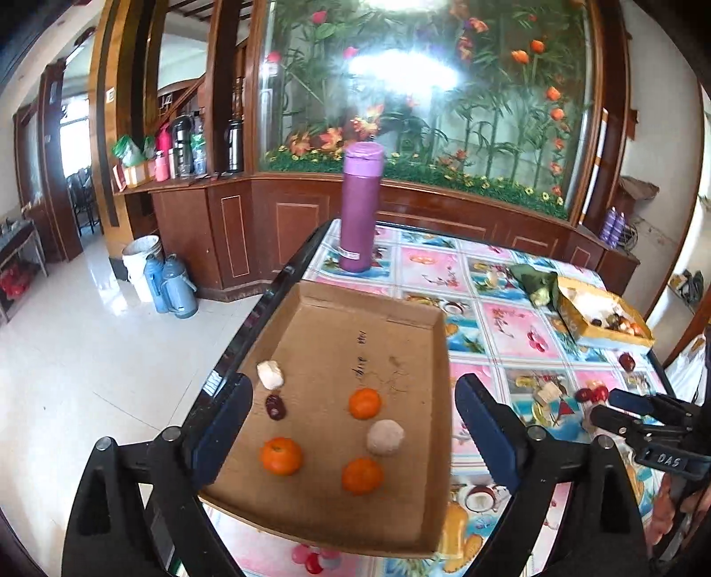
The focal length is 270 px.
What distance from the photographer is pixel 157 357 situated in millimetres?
1146

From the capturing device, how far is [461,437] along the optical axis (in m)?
0.247

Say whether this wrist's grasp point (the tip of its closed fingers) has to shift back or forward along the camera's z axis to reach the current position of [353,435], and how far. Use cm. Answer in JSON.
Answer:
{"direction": "forward", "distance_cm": 11.1}

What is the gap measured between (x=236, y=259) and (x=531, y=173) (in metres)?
1.720

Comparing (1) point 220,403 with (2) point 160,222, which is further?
(2) point 160,222

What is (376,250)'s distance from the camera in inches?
21.89

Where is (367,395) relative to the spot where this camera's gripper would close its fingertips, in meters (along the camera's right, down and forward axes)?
(0.013, 0.058, 0.121)

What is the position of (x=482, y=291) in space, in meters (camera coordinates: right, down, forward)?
(0.241, -0.014, 0.476)

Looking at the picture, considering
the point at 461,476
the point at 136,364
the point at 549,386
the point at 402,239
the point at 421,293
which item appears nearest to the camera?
the point at 461,476

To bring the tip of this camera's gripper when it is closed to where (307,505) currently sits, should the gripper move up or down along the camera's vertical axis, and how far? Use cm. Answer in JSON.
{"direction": "down", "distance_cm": 14.1}

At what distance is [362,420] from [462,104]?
1387 mm

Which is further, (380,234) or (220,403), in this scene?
(380,234)

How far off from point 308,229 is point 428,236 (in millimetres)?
904

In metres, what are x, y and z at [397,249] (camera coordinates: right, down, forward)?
(0.092, -0.105, 0.564)

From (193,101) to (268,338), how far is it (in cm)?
181.9

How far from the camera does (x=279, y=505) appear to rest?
0.584ft

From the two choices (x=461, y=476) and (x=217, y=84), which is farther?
(x=217, y=84)

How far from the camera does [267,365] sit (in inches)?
10.72

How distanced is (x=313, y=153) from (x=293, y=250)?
543 millimetres

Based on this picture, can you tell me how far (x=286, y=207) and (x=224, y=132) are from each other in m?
0.591

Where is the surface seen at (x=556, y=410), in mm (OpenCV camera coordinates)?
(267, 148, 265)

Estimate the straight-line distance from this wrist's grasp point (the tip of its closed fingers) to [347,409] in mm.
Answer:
156

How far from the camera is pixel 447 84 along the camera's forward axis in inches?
36.93

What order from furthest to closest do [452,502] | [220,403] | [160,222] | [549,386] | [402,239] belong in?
1. [160,222]
2. [402,239]
3. [549,386]
4. [452,502]
5. [220,403]

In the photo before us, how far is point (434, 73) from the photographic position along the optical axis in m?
0.911

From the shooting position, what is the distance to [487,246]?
599mm

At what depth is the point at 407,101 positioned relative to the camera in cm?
102.2
